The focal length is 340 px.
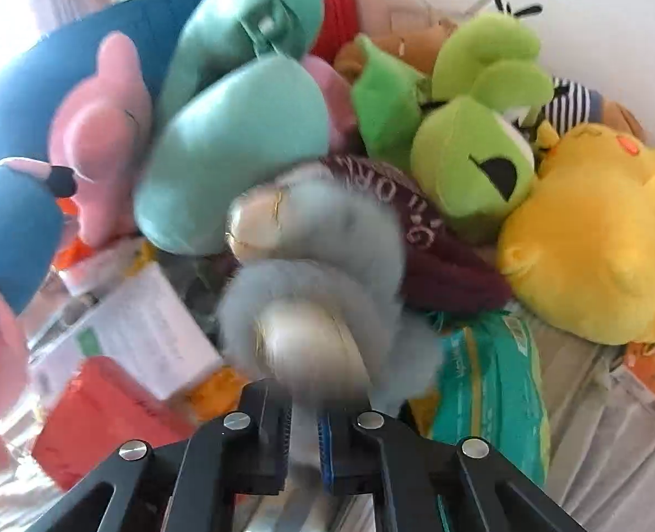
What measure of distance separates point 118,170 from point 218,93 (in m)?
0.099

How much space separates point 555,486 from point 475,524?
0.191m

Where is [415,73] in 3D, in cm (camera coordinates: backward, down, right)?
(-29.1, -19.0, 9.1)

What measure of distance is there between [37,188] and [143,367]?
0.136 metres

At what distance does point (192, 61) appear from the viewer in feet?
0.903

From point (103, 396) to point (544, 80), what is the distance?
34.9 cm

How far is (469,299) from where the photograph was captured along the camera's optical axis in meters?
0.161

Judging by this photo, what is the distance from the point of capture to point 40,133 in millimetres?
348

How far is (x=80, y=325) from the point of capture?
0.709ft

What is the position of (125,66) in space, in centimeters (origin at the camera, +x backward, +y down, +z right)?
(-25.1, -20.1, -19.8)

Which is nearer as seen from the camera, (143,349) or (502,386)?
(502,386)

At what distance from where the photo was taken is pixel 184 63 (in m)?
0.283

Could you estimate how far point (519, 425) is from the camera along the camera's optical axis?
161mm

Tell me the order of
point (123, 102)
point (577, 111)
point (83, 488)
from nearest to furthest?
point (83, 488) → point (123, 102) → point (577, 111)

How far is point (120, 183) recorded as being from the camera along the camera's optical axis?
28.0cm

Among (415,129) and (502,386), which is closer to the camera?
(502,386)

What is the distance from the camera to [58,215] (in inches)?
5.86
